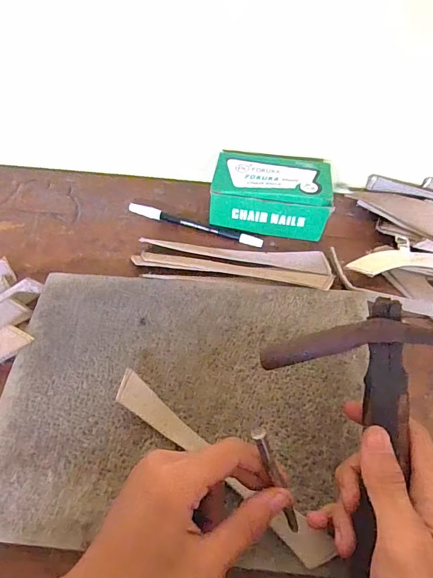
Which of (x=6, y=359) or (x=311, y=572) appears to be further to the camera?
(x=6, y=359)

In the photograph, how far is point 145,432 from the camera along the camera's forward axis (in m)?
0.30

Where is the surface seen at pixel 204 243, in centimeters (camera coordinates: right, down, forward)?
(-1.2, -4.7, 42.4)

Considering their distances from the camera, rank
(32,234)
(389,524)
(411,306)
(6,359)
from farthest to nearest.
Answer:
(32,234), (411,306), (6,359), (389,524)

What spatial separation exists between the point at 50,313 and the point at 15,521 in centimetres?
15.9

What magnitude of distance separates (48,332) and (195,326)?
12.4 centimetres

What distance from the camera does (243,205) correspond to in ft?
1.33

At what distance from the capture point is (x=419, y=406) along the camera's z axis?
338 mm

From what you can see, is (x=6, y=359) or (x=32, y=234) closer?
(x=6, y=359)

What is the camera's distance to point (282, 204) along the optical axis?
0.41 metres

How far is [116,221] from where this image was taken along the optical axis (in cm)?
44.6

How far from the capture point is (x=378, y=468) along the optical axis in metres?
0.22

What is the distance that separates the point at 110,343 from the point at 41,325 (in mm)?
62

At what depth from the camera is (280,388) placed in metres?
0.33

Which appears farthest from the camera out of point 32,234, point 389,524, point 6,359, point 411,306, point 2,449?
point 32,234

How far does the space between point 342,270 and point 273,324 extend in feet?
0.32

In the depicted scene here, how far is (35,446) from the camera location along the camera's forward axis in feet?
0.97

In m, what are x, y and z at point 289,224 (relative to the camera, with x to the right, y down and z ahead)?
(0.075, -0.066, 0.420)

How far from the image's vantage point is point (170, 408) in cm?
31.3

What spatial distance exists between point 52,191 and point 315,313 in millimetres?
324

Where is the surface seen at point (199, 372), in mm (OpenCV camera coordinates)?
(-14, 68, 333)

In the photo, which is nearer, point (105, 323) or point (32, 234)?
point (105, 323)

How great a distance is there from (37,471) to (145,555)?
120 mm
